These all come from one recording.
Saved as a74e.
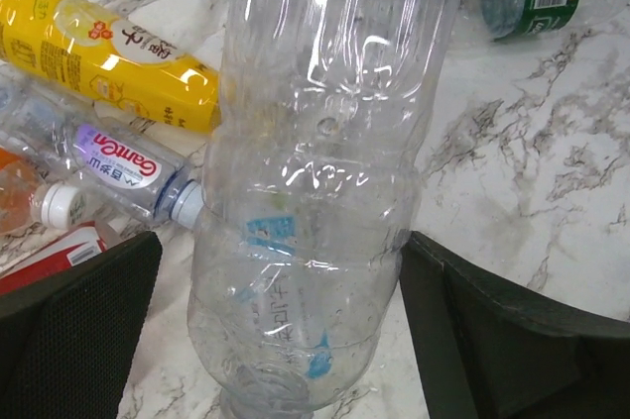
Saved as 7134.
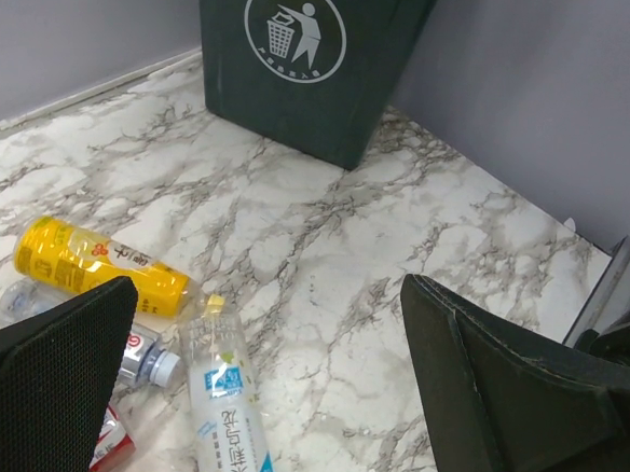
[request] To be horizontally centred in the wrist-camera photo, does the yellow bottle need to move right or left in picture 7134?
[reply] Right
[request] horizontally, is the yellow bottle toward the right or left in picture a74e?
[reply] Left
